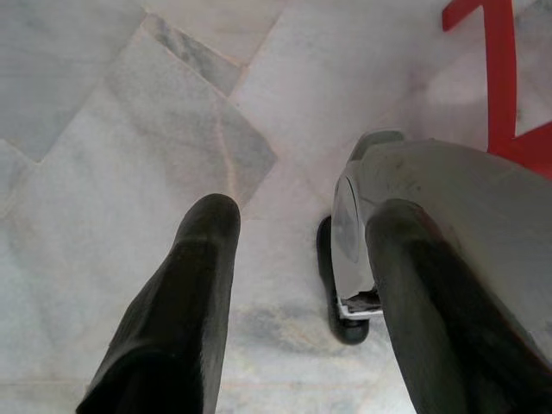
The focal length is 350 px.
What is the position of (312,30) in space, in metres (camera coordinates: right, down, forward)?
(0.057, -0.299, 0.583)

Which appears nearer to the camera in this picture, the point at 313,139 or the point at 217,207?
the point at 217,207

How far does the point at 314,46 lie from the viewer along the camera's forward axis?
0.581 m

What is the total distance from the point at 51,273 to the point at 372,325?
20.94 inches

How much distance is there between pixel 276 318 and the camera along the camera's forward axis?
0.559m

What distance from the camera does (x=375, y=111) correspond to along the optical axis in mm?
573

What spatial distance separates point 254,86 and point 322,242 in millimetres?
281

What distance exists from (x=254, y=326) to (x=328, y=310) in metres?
0.120

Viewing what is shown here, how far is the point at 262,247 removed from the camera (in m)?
0.567

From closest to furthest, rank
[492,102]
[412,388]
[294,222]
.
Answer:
[412,388], [492,102], [294,222]

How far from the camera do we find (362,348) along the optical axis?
553 mm

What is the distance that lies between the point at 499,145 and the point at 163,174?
49.2 centimetres

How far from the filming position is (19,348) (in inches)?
22.55

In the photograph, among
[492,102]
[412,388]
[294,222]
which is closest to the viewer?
[412,388]

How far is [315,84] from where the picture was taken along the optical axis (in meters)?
0.578

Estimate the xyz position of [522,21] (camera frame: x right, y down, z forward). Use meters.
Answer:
(0.408, -0.315, 0.580)

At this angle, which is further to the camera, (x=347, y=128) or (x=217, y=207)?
(x=347, y=128)

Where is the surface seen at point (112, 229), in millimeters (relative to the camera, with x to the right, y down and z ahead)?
(-275, 35, 578)

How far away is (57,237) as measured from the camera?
581 mm

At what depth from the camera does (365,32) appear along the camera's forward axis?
1.902 ft

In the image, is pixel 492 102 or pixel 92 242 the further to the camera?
pixel 92 242

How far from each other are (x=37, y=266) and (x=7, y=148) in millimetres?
207

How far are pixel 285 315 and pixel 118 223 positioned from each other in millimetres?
313
